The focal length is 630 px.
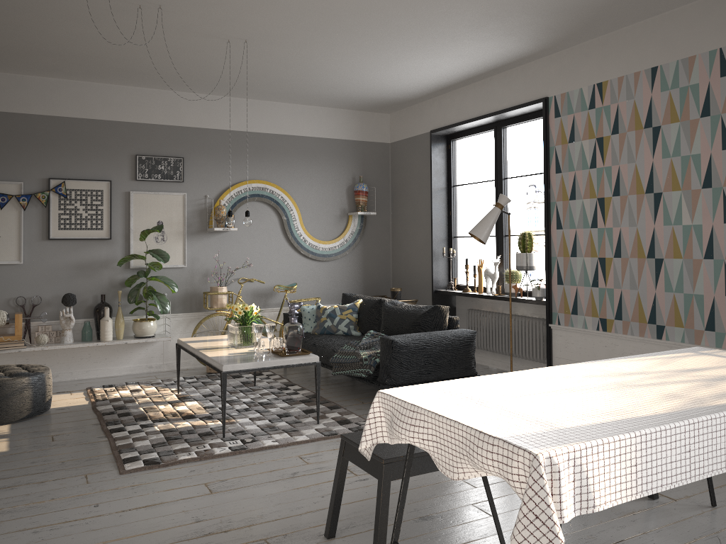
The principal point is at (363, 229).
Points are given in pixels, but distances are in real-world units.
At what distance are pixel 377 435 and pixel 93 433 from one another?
3.00 m

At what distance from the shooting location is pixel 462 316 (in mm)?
7173

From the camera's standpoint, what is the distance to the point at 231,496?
130 inches

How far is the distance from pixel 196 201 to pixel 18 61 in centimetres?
213

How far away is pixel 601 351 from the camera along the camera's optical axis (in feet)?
16.7

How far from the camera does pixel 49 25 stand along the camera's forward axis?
4.76 meters

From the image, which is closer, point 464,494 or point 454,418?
point 454,418

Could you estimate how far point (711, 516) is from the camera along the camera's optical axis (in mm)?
2989

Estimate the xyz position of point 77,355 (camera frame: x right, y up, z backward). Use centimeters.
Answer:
(-285, -126, -626)

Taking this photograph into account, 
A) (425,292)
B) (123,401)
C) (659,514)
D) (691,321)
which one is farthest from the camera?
(425,292)

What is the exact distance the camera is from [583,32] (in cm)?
503

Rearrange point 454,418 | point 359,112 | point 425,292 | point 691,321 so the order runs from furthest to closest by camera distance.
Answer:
1. point 359,112
2. point 425,292
3. point 691,321
4. point 454,418

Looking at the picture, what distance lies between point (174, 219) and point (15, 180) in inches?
60.2

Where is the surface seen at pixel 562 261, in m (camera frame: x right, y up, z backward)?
(1.74, -0.28, -5.47)

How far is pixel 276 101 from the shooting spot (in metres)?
7.33

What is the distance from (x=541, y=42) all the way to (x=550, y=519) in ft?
14.7

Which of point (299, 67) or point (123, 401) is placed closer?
point (123, 401)

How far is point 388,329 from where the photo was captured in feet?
19.0

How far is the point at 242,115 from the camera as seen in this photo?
7140 millimetres

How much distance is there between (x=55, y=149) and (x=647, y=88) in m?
5.41

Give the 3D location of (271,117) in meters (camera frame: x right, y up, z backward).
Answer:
(-1.07, 1.30, -7.31)

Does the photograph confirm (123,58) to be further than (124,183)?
No

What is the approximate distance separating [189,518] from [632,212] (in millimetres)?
3762
